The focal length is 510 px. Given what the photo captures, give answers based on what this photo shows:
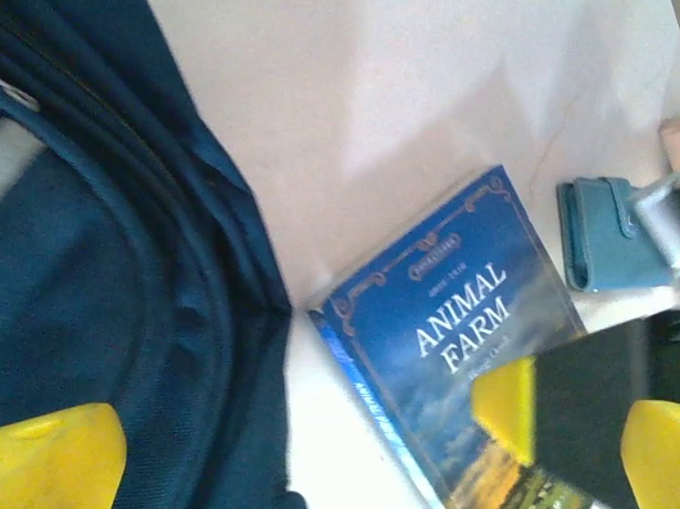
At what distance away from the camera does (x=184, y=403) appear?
0.153m

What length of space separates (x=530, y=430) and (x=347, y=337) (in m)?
0.095

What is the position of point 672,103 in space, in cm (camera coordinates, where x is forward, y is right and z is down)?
(42.6, 29.5, -13.4)

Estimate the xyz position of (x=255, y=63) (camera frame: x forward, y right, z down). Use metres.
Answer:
(0.238, -0.040, -0.090)

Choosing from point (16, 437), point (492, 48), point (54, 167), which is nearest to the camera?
point (16, 437)

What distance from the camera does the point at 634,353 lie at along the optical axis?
0.148m

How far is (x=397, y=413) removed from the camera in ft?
0.797

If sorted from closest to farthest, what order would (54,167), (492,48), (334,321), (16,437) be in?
1. (16,437)
2. (54,167)
3. (334,321)
4. (492,48)

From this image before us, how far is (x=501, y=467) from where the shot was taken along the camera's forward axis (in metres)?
0.274

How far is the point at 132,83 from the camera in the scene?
0.155 metres

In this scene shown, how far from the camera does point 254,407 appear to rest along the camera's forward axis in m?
0.161

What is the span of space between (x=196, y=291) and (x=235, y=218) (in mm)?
27

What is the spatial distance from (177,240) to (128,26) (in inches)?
2.66

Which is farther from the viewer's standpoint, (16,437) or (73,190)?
(73,190)

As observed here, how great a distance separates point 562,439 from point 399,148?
0.562 feet

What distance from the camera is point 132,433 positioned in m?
0.146

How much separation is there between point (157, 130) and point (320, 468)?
16.6cm

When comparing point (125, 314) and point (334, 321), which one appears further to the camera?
point (334, 321)

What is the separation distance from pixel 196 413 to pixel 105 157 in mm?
80

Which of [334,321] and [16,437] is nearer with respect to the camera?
[16,437]

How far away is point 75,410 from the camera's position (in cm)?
9.0

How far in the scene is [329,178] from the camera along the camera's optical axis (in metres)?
0.251

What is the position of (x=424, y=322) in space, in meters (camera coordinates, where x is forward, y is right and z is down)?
(0.256, 0.043, 0.034)
